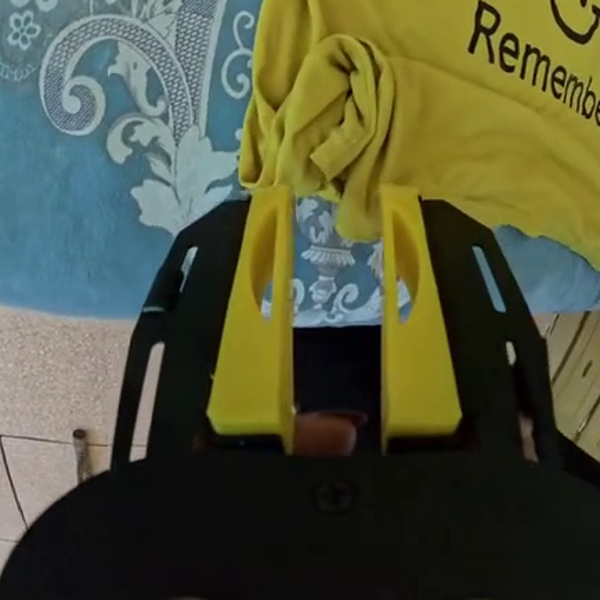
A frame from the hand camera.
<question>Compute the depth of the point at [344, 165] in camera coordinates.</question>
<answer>about 20.7 cm</answer>
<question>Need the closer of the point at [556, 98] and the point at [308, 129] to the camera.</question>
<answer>the point at [308, 129]</answer>
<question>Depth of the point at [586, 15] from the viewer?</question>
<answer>about 27.2 cm</answer>
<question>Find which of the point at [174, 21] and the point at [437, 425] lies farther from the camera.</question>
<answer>the point at [174, 21]</answer>
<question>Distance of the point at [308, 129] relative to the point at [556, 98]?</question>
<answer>about 30.3 cm</answer>
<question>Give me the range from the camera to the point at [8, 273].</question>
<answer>about 19.8 cm</answer>
